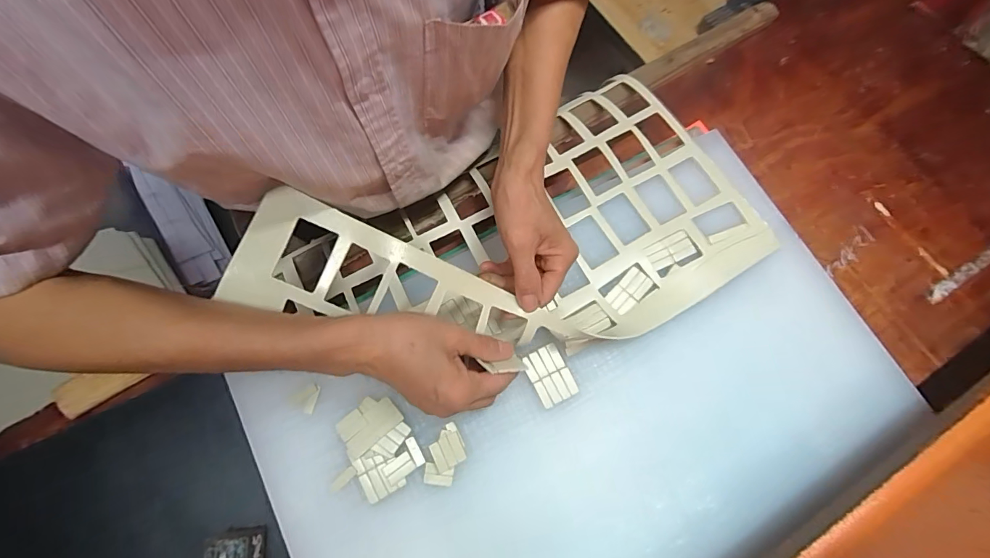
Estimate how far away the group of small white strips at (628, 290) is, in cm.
44.9
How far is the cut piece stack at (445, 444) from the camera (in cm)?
40.0
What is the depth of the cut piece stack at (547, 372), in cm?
42.1
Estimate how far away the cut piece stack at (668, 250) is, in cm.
45.9
